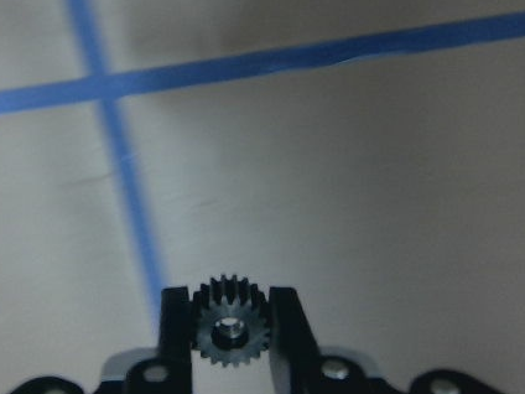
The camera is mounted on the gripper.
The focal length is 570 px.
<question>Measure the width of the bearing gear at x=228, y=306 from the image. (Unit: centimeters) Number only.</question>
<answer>1.8</answer>
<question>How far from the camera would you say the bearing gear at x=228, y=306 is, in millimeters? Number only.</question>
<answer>143</answer>
